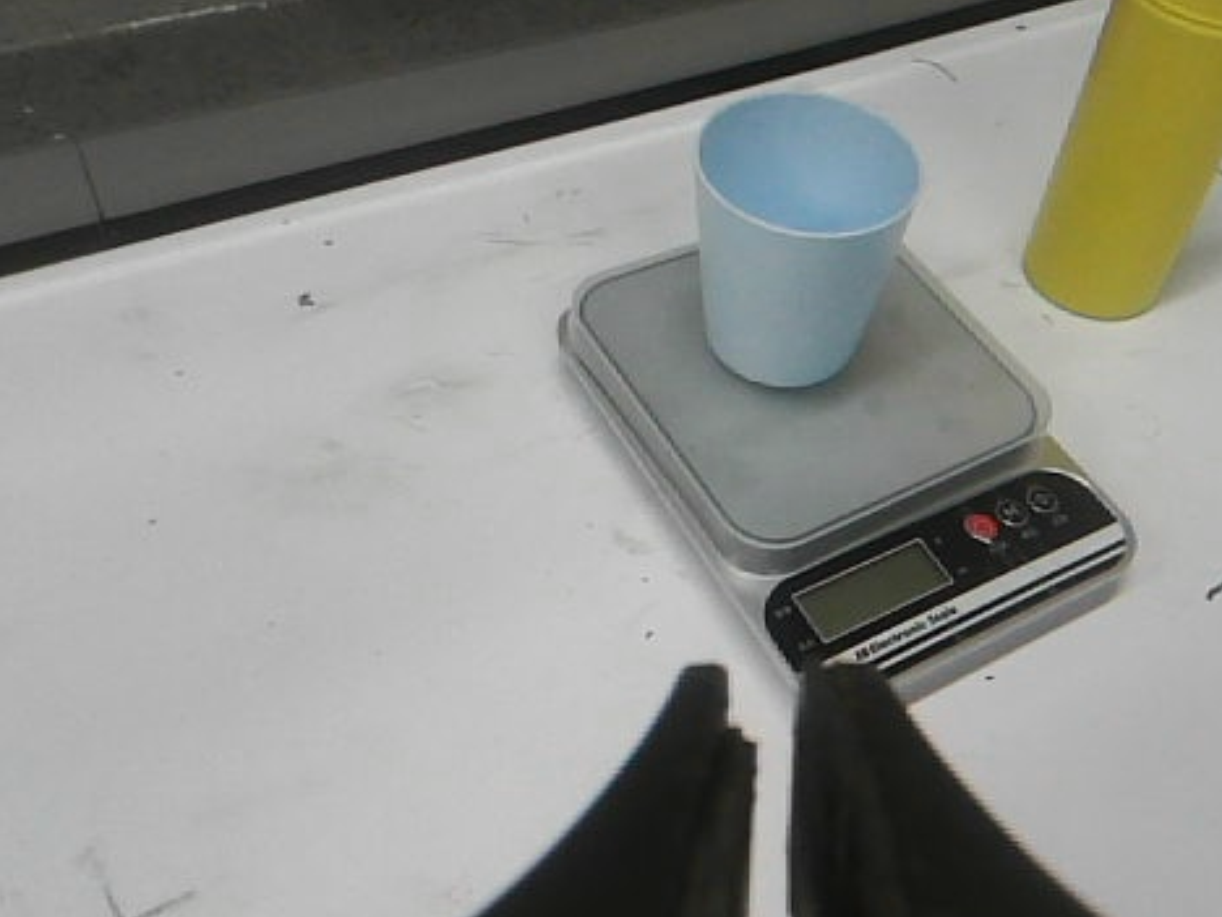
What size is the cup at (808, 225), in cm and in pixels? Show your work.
Actual size ≈ 9.9 cm
Opposite edges: (808, 95), (808, 385)
Apparent size = 385 − 95 = 290 px
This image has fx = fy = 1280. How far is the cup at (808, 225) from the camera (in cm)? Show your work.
Depth = focal length × actual size ÷ apparent size = 1280 × 9.9 ÷ 290 = 43.7 cm
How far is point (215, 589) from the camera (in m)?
0.426
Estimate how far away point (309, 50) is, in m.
0.505
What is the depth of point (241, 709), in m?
0.399
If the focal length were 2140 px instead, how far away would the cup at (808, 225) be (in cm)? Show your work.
Depth = focal length × actual size ÷ apparent size = 2140 × 9.9 ÷ 290 = 73.1 cm
